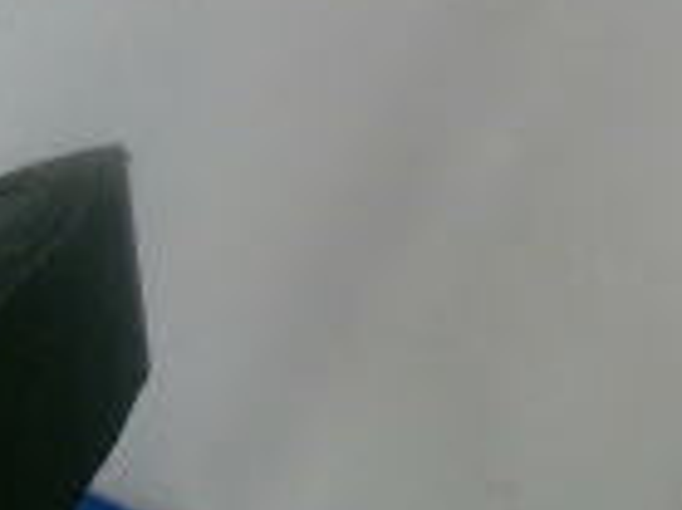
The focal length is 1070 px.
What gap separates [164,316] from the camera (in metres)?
0.33

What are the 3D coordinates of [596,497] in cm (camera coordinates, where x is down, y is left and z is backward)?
(7.3, -7.8, -32.5)

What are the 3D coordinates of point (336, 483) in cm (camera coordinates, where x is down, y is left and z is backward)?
(6.8, 0.0, -33.4)

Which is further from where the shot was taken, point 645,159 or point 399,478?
point 399,478

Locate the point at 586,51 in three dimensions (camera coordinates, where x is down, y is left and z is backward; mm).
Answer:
(-60, -73, -305)

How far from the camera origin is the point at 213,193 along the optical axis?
32.5 centimetres

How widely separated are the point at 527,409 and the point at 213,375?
9.5cm

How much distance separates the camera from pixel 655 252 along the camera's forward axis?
31.1 cm

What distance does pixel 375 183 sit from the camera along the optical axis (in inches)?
12.55

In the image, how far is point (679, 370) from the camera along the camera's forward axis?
0.32 m

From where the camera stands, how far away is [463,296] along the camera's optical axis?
0.32 meters

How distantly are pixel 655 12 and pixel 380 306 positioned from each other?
4.73 inches

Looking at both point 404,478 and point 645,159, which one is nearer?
point 645,159

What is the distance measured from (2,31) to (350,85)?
0.11 metres

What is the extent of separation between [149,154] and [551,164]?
0.395 feet

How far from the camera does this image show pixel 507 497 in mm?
329

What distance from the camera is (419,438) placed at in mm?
329

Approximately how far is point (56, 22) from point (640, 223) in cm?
18.5

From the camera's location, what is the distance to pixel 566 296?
1.040ft

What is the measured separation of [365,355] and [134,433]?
0.07 m
